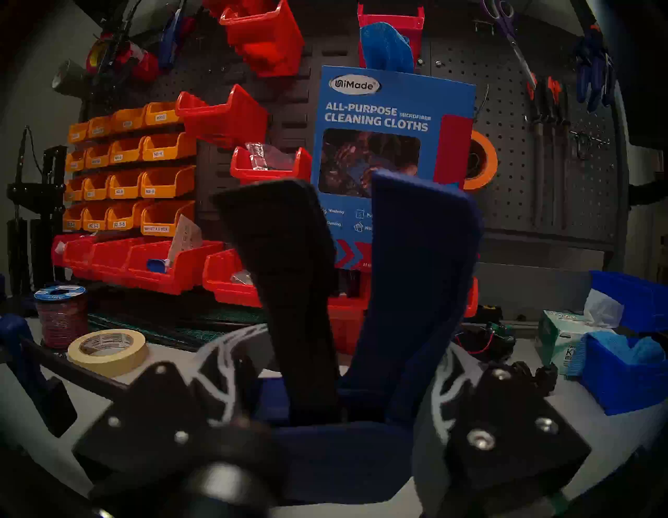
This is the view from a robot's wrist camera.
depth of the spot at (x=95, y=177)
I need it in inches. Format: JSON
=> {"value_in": 20.7}
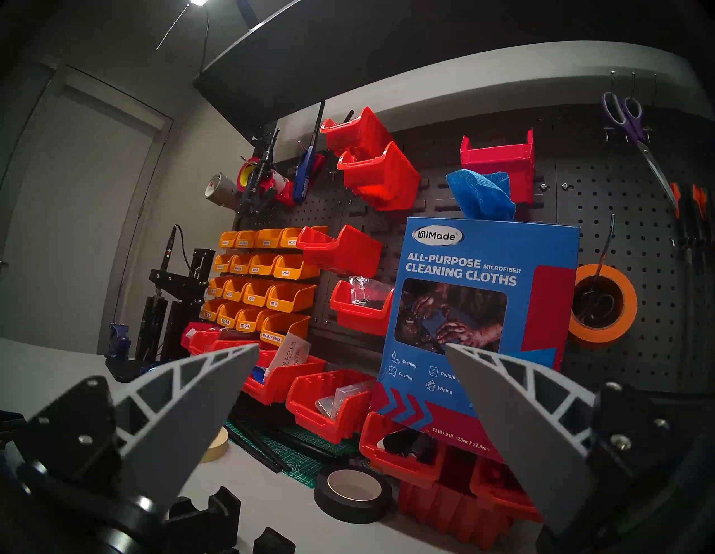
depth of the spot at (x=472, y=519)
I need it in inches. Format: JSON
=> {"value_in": 10.7}
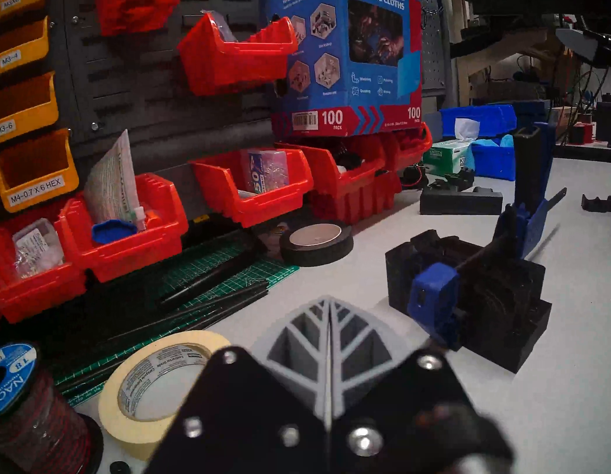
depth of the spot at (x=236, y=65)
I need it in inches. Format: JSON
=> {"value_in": 12.0}
